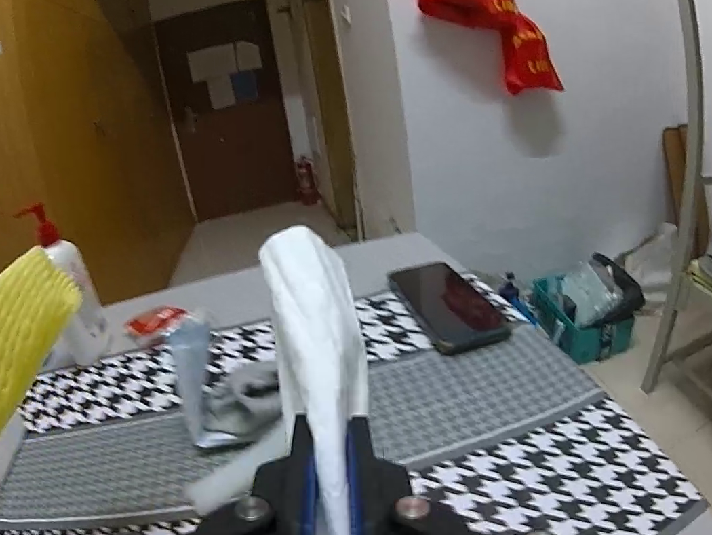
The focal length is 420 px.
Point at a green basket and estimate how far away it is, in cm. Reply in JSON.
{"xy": [601, 340], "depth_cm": 132.5}
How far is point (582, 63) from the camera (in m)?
1.17
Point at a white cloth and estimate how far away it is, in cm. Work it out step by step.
Position in the image: (319, 337)
Edge pixels: (281, 394), (367, 382)
Size in pixels = √((367 − 281)² + (394 − 382)²) = 87 px
Actual size ≈ 2.7 cm
Depth = focal length × actual size ÷ size in pixels = 420 × 2.7 ÷ 87 = 13.0 cm
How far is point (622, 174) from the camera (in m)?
1.42
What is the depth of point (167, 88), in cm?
316.8
